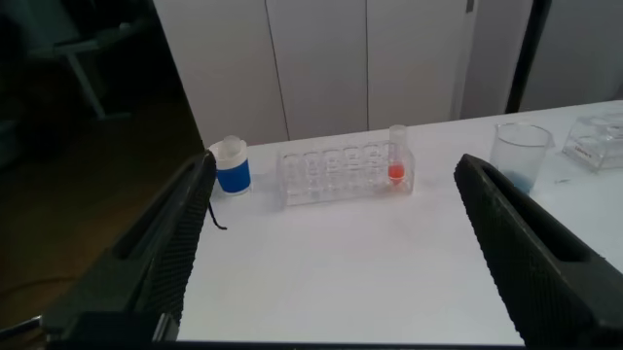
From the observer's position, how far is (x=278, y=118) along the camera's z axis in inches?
58.74

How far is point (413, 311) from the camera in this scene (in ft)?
1.269

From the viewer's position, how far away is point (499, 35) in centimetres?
121.0

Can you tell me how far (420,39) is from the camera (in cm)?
116.9

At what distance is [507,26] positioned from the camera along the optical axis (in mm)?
1180

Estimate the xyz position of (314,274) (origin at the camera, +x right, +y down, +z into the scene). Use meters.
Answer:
(0.013, 0.144, 0.448)

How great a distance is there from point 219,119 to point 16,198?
1.897 metres

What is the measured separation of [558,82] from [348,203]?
168.1cm

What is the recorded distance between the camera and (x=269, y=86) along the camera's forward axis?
54.95 inches

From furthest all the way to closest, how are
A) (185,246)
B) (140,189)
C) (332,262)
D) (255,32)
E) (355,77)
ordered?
(140,189)
(355,77)
(255,32)
(332,262)
(185,246)

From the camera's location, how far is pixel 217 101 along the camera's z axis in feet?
4.438

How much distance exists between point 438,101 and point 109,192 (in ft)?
6.870

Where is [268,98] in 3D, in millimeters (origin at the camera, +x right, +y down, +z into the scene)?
(-169, -340, 1425)

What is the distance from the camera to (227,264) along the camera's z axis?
0.483 meters

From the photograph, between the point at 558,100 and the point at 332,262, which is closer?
the point at 332,262

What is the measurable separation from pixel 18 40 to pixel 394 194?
3.809 meters

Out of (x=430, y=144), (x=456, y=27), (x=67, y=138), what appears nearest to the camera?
(x=430, y=144)

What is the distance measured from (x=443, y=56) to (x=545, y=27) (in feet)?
2.463

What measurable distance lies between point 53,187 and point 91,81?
153.3 cm

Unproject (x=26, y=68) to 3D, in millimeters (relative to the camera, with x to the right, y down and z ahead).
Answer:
(-2497, -945, 2793)

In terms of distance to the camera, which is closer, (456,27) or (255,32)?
(456,27)

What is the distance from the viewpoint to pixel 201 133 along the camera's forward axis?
140.2 centimetres

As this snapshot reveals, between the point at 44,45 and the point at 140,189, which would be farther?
the point at 44,45
